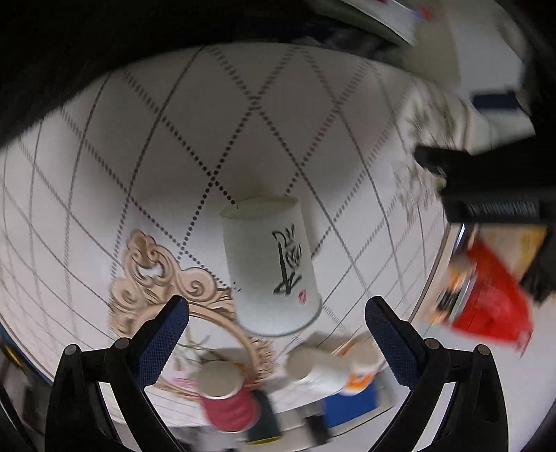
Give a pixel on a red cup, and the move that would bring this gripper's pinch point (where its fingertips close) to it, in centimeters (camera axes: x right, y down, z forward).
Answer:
(229, 403), offset (-6.1, 17.6, 7.9)

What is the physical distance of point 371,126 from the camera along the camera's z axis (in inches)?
6.55

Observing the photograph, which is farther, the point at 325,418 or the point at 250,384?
the point at 325,418

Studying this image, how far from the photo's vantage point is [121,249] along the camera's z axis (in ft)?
0.499

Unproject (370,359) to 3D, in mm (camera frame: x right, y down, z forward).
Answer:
(161, 209, 296)

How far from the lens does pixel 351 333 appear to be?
0.318 meters

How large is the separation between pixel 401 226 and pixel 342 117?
15.8cm

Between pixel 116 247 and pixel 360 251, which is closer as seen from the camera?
pixel 116 247

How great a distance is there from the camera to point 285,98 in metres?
0.138

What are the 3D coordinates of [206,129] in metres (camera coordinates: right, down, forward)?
(-0.049, -0.077, 0.134)

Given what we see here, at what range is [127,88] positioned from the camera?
0.099 metres

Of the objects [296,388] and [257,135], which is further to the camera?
[296,388]

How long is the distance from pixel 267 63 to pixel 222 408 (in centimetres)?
36.7

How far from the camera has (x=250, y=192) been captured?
166mm

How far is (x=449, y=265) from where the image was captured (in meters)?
0.316

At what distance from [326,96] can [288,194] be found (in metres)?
0.091

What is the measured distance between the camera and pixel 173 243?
0.166 meters

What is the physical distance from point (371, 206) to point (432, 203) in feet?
0.410
